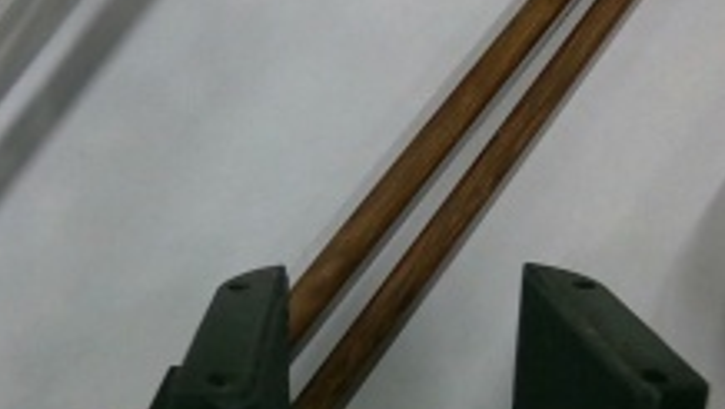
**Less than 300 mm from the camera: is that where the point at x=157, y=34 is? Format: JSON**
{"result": true}

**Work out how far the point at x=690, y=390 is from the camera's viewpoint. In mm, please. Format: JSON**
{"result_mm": 69}

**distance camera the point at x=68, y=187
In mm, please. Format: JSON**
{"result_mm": 131}

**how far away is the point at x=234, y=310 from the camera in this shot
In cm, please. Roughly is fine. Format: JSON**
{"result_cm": 9}

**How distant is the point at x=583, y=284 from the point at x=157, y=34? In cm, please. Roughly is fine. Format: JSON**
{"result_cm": 9}

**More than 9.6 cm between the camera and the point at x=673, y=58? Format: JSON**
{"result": true}

